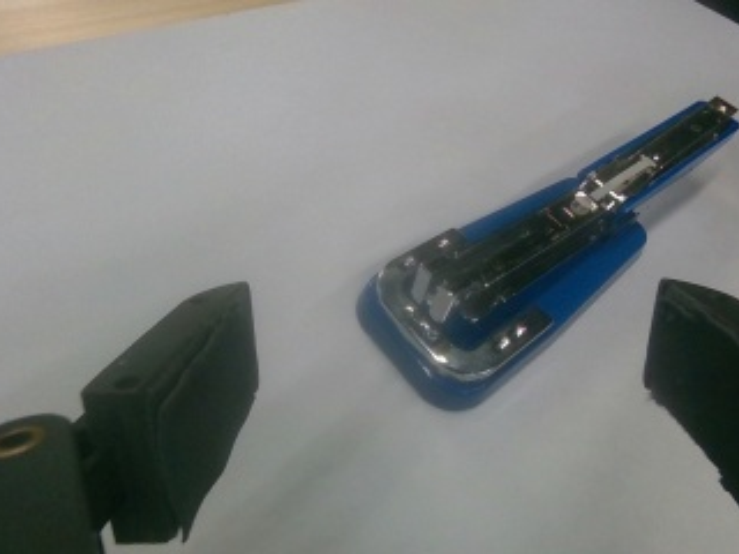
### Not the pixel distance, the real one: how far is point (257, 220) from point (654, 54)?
33.1 centimeters

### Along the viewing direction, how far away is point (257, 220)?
20.6 centimeters

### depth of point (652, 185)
20.7 centimeters

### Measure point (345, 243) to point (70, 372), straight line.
10.3 centimeters

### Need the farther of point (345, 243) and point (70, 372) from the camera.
point (345, 243)

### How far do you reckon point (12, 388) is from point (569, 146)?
26.5 centimeters

